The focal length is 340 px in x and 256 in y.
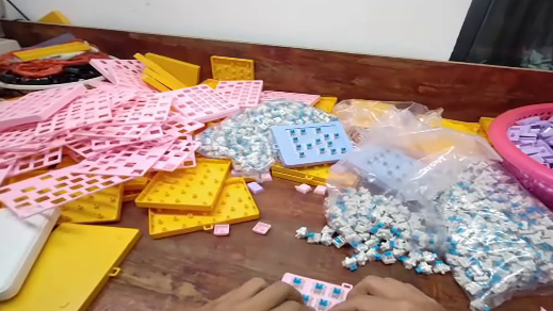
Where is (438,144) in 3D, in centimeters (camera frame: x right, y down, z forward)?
(29.5, -2.7, 59.0)

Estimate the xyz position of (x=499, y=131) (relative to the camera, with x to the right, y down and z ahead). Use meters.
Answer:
(0.336, -0.049, 0.481)

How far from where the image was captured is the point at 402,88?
70.6 cm

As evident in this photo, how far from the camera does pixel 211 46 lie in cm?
79.9

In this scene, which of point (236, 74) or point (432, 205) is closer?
point (432, 205)

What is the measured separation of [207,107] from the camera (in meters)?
0.653

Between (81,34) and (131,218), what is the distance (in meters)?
0.696

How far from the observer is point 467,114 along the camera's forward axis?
0.698 meters

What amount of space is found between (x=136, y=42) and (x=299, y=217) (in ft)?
2.230

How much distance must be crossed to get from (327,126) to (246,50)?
0.344 metres

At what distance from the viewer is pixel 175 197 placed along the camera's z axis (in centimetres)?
49.1

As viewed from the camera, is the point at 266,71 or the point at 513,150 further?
the point at 266,71

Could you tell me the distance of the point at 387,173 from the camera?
51.6 cm

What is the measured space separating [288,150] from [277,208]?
127mm

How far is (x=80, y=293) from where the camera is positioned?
363mm

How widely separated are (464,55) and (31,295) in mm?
819

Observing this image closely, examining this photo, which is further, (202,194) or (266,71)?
(266,71)

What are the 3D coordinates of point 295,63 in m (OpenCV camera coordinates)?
(0.044, -0.271, 0.738)

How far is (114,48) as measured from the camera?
83.4 cm

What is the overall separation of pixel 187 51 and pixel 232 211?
0.558 meters

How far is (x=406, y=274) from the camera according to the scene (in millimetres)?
390
